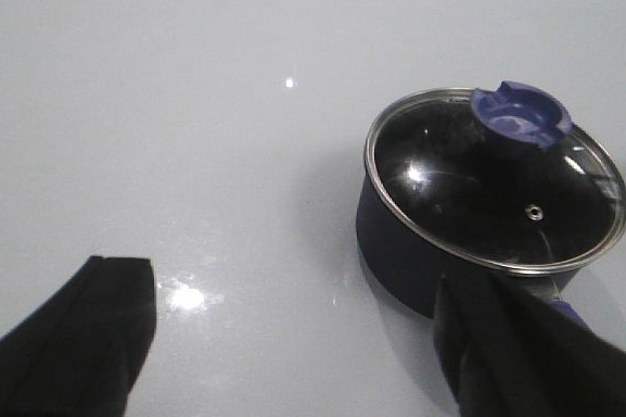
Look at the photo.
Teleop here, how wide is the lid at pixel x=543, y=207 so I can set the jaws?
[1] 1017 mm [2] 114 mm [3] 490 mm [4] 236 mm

2

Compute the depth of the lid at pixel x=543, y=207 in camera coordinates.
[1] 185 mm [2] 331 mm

2

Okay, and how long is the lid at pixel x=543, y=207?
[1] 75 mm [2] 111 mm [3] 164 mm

3

